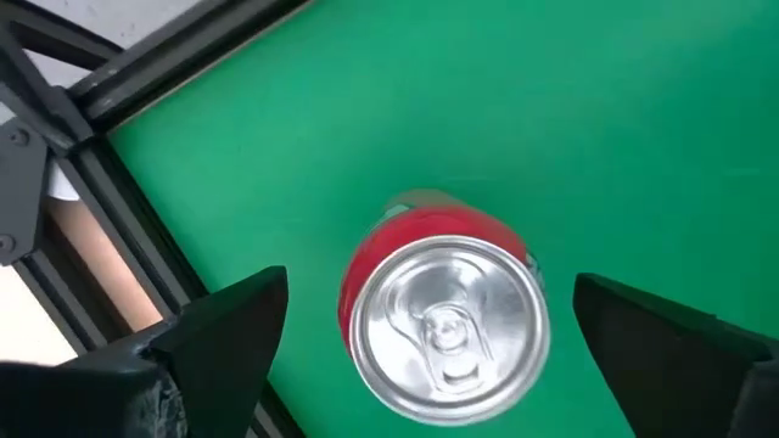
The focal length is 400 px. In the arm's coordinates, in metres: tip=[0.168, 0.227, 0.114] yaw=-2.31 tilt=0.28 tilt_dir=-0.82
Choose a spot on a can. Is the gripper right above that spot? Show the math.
Can: pixel (444, 318)
Spot straight below the gripper: (429, 291)
Offset right in the image ≈ 0.005 m
Offset up in the image ≈ -0.008 m
Image right, in the arm's axes = (cos(yaw), sin(yaw)) = (cos(-2.31), sin(-2.31)) = (-0.674, -0.739)
Image up, in the arm's axes = (-sin(yaw), cos(yaw)) = (0.739, -0.674)
Move = offset right × image right + offset up × image up = 0.005 × (-0.674, -0.739) + (-0.008) × (0.739, -0.674) = (-0.009, 0.002) m
Goal = tip + move = (0.168, 0.227) + (-0.009, 0.002) = (0.159, 0.229) m
Distance to move = √((-0.009)² + 0.002²) = 0.009 m
Lined up (within 0.02 m)? 0.009 < 0.02, so yes
